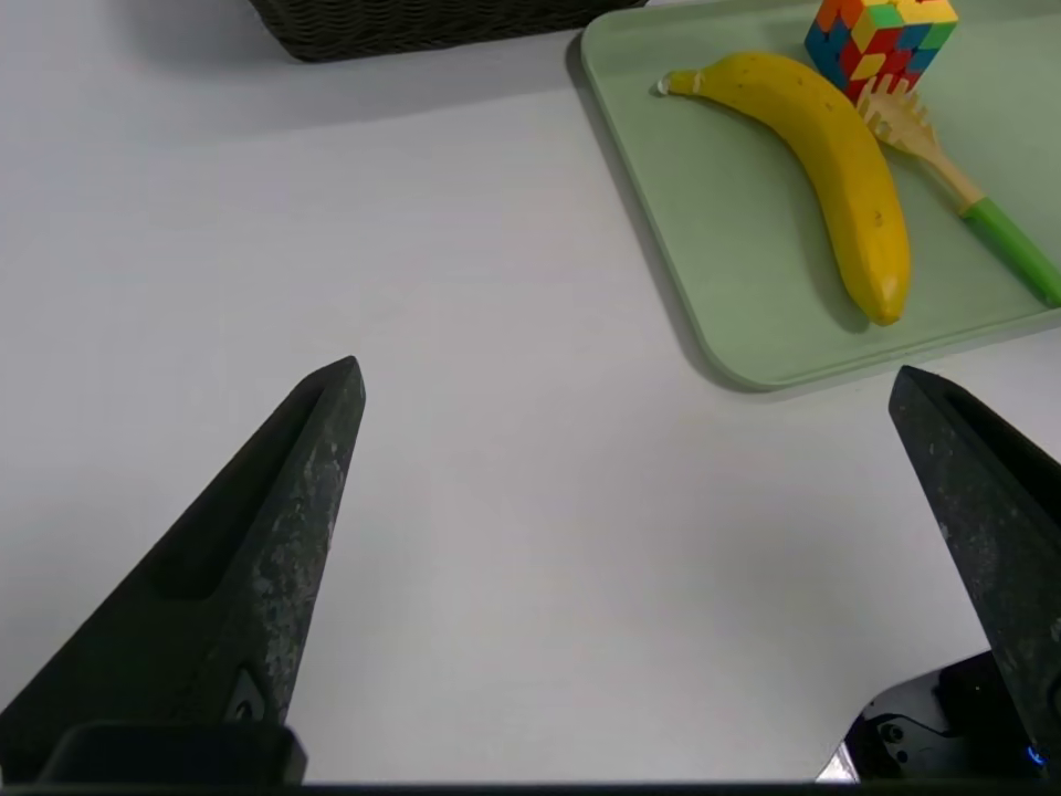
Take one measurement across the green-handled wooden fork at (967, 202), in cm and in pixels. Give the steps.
Real size ≈ 17.0 cm
Edge pixels: (871, 83), (1048, 303)
Size in the image = sqrt((1048 - 871)^2 + (303 - 83)^2) = 282 px
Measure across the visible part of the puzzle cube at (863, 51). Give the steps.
Real size ≈ 7.5 cm
Edge pixels: (808, 51), (937, 51)
Size in the image = 937 - 808 = 129 px
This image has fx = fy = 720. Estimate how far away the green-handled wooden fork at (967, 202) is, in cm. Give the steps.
Distance = focal length * real size / size in the image = 720 * 17.0 / 282 = 43.4 cm
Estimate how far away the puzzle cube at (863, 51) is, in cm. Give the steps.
Distance = focal length * real size / size in the image = 720 * 7.5 / 129 = 41.9 cm
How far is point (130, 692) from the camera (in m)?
0.064
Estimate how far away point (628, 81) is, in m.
0.434
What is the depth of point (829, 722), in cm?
29.9
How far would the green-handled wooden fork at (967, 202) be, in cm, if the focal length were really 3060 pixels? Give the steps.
Distance = focal length * real size / size in the image = 3060 * 17.0 / 282 = 184.5 cm
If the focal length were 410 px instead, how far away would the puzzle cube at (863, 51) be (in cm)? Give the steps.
Distance = focal length * real size / size in the image = 410 * 7.5 / 129 = 23.8 cm
